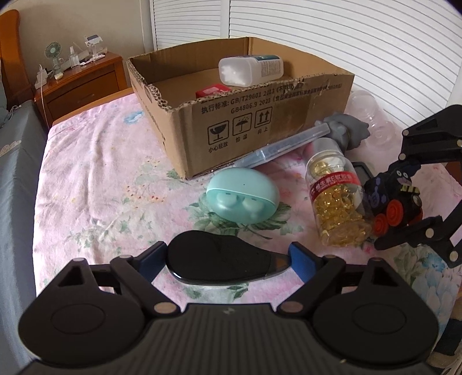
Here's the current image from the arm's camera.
Edge to edge, the teal earbud case spans 5.8 cm.
Of the cardboard box and the teal earbud case, the lower depth value goes to the teal earbud case.
The depth of the wooden nightstand is 72.8 cm.
The picture puts the white bottle at a depth of 26.1 cm.
